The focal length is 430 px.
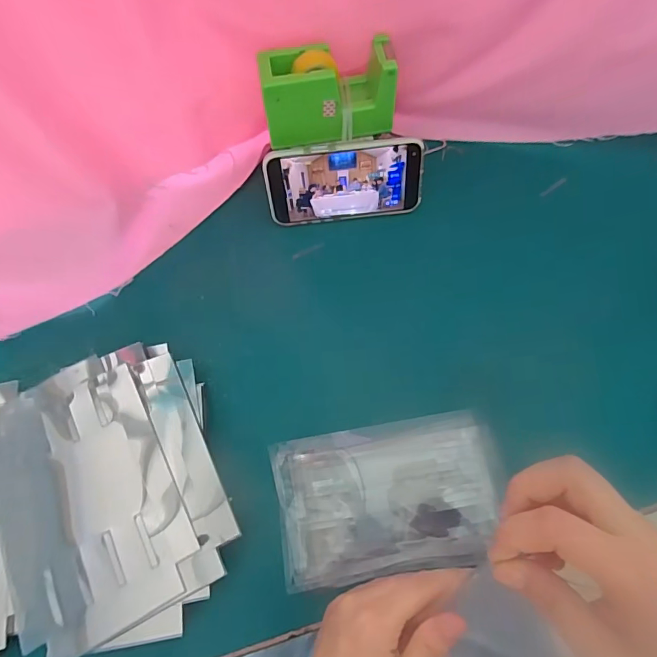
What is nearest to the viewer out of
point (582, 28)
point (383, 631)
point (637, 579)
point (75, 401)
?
point (637, 579)

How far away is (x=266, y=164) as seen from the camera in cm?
42.8

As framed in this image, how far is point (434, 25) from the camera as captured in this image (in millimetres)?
426

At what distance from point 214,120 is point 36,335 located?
0.29 m

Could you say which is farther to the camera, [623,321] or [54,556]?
[623,321]

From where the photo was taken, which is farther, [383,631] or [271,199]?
[271,199]

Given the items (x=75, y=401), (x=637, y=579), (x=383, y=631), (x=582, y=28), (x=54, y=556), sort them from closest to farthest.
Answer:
(x=637, y=579)
(x=383, y=631)
(x=54, y=556)
(x=75, y=401)
(x=582, y=28)

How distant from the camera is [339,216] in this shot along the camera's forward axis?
47.8 cm

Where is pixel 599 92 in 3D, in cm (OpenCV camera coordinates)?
(28.4, -24.8, 44.8)

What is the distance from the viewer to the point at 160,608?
1.005 ft

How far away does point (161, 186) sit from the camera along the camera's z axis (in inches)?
18.48

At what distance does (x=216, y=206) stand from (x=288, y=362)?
7.85 inches

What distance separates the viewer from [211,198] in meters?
0.50

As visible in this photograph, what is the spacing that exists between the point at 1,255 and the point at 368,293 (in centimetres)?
38.2

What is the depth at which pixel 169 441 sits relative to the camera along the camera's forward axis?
0.36m

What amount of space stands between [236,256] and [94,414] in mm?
210

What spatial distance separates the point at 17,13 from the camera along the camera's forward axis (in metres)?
0.35

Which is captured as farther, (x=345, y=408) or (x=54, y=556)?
(x=345, y=408)

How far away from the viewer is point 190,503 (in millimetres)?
339

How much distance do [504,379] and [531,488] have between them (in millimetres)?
301

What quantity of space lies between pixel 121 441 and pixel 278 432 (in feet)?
0.55

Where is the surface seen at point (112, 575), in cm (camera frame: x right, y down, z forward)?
(-15.7, 18.0, 31.3)

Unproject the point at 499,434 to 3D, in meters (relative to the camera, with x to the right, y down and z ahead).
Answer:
(0.194, 0.121, 0.485)
